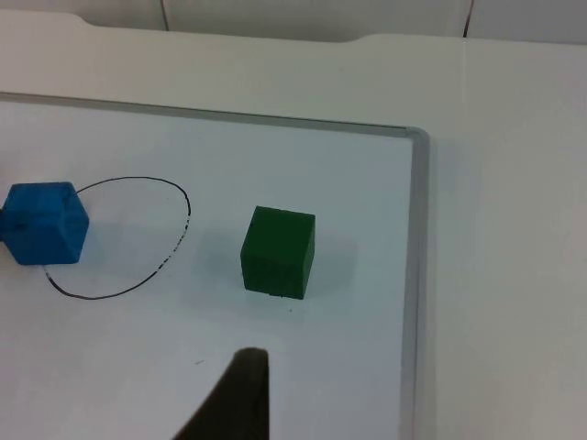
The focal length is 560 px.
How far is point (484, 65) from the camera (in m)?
0.649
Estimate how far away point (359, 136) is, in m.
0.569
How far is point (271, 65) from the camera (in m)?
0.663
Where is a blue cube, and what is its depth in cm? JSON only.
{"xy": [45, 223], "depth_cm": 42.9}
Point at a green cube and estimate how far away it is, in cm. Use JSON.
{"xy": [277, 252], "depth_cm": 40.4}
